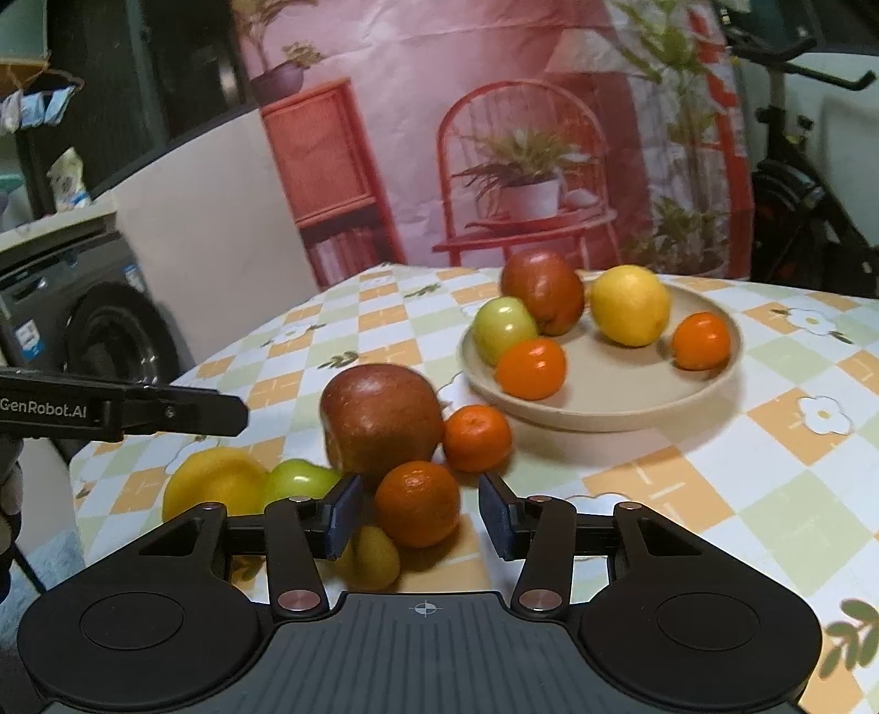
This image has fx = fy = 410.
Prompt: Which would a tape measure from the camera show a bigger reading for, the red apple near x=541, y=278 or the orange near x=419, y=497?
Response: the red apple

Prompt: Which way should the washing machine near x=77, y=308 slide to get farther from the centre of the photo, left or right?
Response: left

